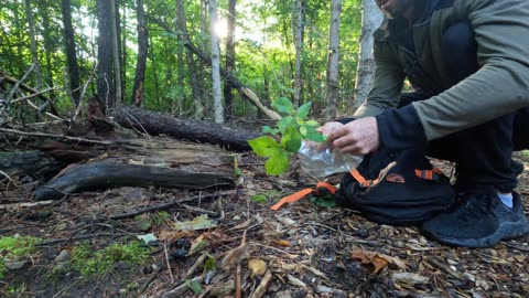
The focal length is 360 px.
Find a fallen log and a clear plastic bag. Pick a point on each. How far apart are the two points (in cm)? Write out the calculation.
Fallen log: at (147, 169), depth ≈ 137.6 cm
Clear plastic bag: at (325, 159), depth ≈ 122.3 cm
Gap across the image ≈ 65.5 cm
Depth gap = 137.6 - 122.3 = 15.3 cm
Straight-line distance = √(gap across the image² + depth gap²) = √(65.5² + 15.3²) = 67.3 cm
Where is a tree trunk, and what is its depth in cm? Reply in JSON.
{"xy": [184, 128], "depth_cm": 221.5}
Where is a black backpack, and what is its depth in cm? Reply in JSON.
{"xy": [396, 188], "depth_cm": 107.8}
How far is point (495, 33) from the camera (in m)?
0.93
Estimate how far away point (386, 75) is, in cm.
145.7
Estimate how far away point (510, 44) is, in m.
0.90
